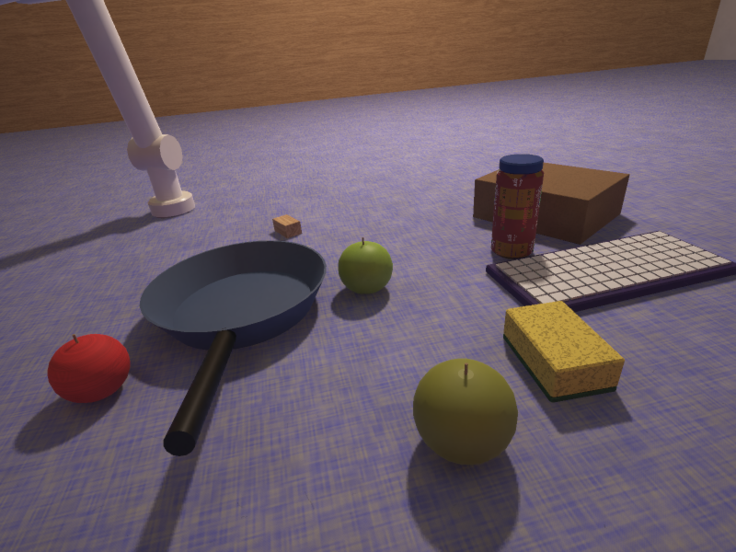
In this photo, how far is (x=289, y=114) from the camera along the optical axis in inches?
91.20

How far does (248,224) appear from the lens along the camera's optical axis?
851mm

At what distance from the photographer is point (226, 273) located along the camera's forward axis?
643mm

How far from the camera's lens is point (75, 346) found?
406mm

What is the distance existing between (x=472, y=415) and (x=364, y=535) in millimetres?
114

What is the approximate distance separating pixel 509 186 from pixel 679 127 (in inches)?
45.33

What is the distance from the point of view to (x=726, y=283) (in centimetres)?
53.2

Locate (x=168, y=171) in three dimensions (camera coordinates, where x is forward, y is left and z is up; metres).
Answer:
(0.900, 0.436, 0.228)

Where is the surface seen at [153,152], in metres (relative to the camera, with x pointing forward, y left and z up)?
(0.857, 0.447, 0.258)

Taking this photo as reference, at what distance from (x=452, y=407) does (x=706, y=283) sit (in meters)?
0.45

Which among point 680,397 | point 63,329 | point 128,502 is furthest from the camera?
point 63,329

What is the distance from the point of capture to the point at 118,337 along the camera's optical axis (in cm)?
52.9

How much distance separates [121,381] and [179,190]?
61.6 centimetres

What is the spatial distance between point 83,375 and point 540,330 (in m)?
0.45

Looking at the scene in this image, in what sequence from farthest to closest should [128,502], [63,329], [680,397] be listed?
[63,329] → [680,397] → [128,502]

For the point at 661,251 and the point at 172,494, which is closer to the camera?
the point at 172,494

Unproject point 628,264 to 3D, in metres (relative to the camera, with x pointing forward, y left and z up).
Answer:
(0.560, -0.355, 0.016)

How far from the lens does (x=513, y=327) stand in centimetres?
43.8

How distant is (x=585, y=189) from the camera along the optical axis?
663 mm

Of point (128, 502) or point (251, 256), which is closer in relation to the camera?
point (128, 502)

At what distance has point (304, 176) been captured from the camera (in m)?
1.15

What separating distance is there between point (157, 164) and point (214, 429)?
0.69m

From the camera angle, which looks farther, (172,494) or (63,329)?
(63,329)
